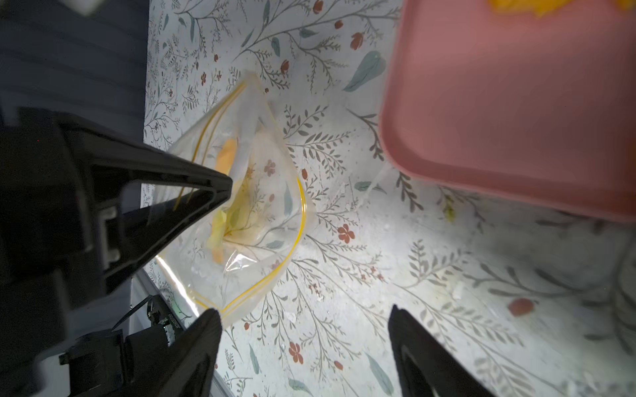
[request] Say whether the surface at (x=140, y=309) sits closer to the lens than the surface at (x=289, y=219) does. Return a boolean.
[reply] False
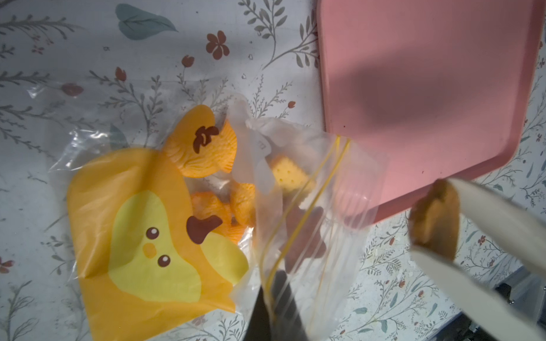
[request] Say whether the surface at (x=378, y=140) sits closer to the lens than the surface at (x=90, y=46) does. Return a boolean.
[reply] False
